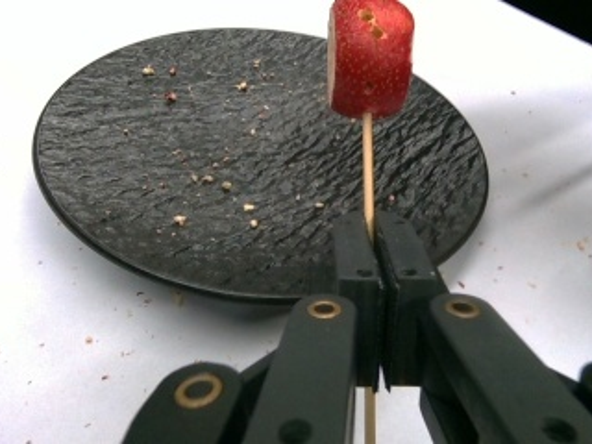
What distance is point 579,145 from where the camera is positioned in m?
0.259

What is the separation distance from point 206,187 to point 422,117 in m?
0.129

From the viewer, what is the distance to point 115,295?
15.1 cm

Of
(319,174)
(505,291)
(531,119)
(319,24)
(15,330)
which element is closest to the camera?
(15,330)

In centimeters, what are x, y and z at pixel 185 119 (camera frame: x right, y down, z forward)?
(-5.6, -5.3, 21.2)

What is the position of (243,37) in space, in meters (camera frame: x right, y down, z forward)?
(-0.033, -0.119, 0.261)

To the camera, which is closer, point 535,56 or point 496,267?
point 496,267

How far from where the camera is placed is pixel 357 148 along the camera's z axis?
213 millimetres

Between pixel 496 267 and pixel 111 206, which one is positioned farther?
pixel 496 267

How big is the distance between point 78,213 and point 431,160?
0.159m

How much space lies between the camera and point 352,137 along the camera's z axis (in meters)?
0.218

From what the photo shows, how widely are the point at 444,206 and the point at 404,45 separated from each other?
98 mm

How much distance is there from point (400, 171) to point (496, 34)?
28.2cm

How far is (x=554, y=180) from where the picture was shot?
227 mm

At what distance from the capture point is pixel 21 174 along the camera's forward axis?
18.8 cm

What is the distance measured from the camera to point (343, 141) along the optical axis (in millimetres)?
216

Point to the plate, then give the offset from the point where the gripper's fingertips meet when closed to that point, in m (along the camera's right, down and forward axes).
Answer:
(163, 119), offset (-0.084, -0.059, 0.095)

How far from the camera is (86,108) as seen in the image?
194 mm

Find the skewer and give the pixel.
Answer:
(365, 167)
